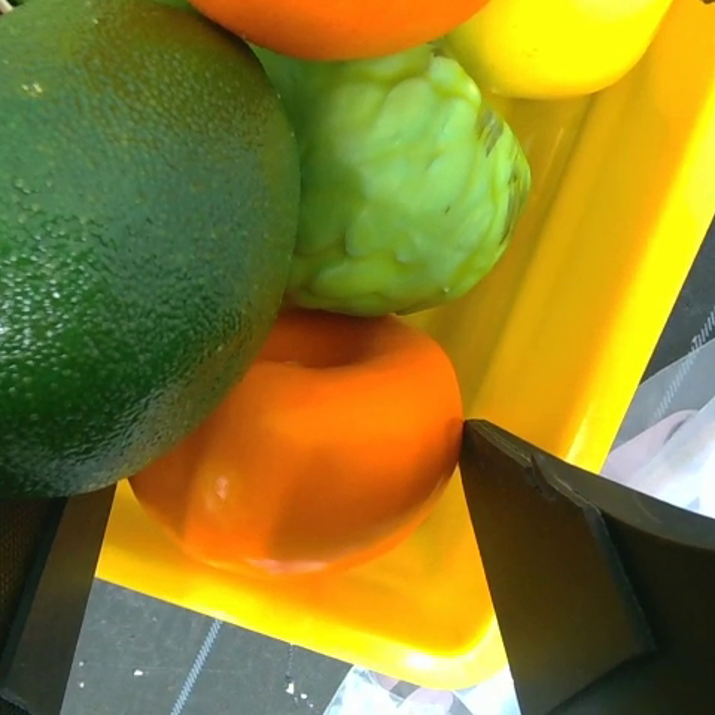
Would it be correct to say the orange fruit located at <303, 447> sits farther from the lens than the avocado?
A: no
B: yes
=> B
Suppose one were moved onto the camera's line of sight to the other, both keeping their distances. Which of the avocado or the orange fruit located at <303, 447> would do the blocking?
A: the avocado
B: the orange fruit
=> A
If a divider were set up midway between the avocado and the orange fruit located at <303, 447>, which compartment would the avocado end up in, from the camera's view: right or left?
A: left
B: right
=> A
Loading items starting from the right side of the image, is the orange fruit located at <303, 447> loaded after or before the avocado?
A: before
B: after
=> A
